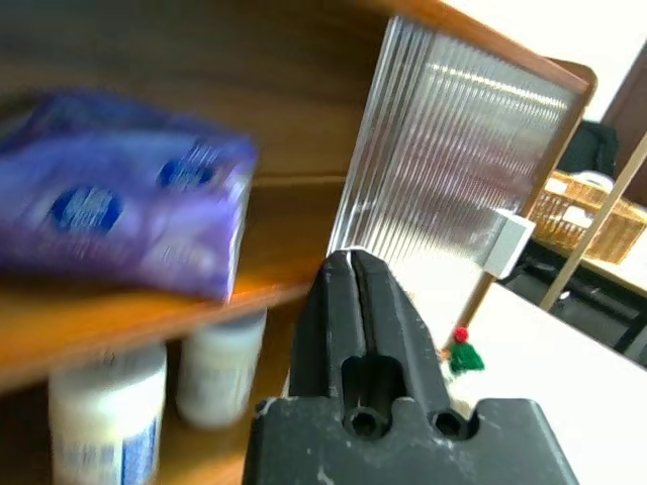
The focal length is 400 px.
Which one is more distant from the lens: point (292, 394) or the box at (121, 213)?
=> The box at (121, 213), it's more distant.
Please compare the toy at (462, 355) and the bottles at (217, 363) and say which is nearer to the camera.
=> It looks like the bottles is nearer.
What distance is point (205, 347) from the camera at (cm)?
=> The depth is 25.0 centimeters.
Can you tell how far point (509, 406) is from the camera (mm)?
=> It's roughly 61 millimeters from the lens.
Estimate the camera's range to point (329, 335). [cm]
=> Somewhere near 7.3 centimeters.
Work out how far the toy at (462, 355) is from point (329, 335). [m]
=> 0.293 meters or so.
